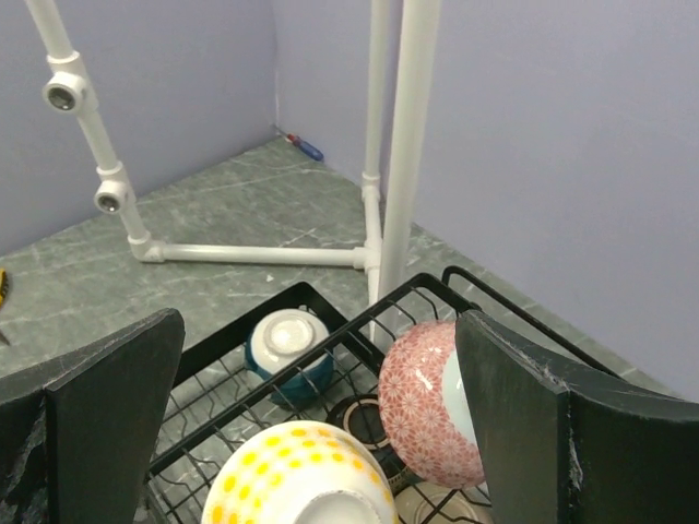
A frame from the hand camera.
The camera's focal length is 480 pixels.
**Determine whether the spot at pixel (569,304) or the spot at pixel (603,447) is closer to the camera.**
The spot at pixel (603,447).

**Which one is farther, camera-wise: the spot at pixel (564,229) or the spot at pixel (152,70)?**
The spot at pixel (152,70).

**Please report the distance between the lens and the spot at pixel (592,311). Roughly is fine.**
Approx. 66 cm.

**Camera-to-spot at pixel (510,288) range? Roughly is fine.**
Approx. 74 cm.

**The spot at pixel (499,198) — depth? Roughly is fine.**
Approx. 70 cm.

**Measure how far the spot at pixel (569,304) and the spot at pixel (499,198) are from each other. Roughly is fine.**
Approx. 18 cm.

